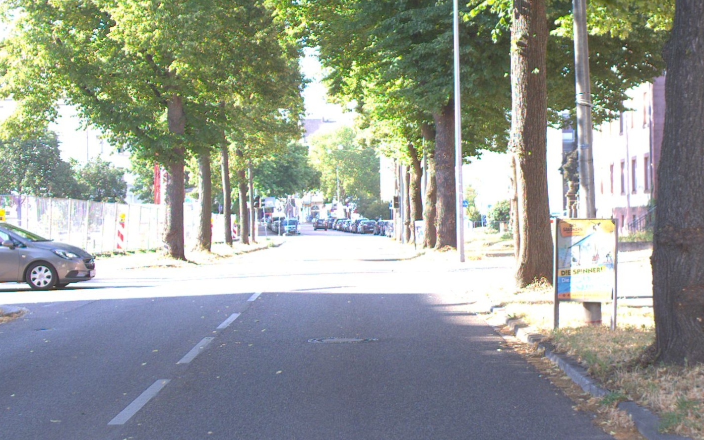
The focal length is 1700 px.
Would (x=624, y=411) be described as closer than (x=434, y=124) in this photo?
Yes

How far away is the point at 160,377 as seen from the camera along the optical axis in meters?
15.1

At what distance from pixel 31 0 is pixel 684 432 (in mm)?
41946

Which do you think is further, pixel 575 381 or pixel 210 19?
pixel 210 19

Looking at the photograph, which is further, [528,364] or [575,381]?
[528,364]

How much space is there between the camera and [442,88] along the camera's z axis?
48.4 meters

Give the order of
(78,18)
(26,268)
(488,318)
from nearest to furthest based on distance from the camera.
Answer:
(488,318), (26,268), (78,18)

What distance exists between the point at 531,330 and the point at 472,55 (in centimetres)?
2530

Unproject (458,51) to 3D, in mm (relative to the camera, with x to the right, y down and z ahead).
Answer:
(2960, -4669, 47484)

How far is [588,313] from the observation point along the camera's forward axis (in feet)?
67.6

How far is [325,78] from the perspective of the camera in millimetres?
79621

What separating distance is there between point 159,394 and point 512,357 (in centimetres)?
424

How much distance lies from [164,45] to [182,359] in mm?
30822

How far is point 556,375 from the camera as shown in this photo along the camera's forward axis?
1474 cm

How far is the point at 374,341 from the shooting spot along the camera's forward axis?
60.7ft

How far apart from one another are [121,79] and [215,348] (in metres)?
36.4

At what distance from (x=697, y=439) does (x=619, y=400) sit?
206 cm

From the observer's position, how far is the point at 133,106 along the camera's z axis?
5256cm

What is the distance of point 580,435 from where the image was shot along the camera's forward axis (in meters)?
11.1

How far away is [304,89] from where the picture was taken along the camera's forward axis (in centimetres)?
7861

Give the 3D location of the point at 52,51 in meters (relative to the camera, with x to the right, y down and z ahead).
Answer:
(-8.95, -4.98, 50.82)

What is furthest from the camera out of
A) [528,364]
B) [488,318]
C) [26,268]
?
[26,268]

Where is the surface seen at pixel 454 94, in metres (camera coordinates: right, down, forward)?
(2.91, -3.54, 48.36)
